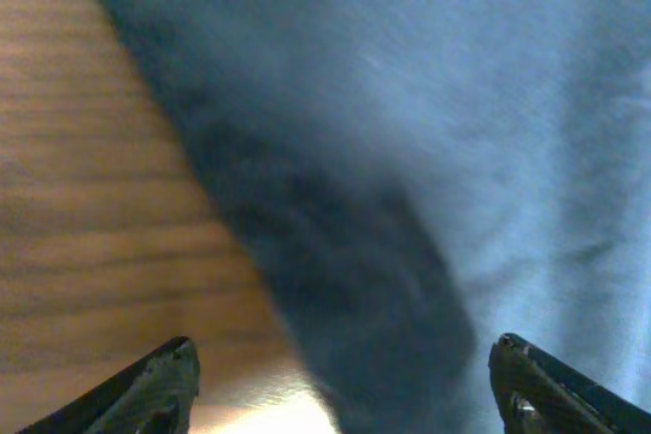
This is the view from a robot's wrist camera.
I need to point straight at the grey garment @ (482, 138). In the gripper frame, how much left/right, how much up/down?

0.047 metres right, 0.038 metres up.

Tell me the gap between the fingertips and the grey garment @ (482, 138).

0.085 metres.

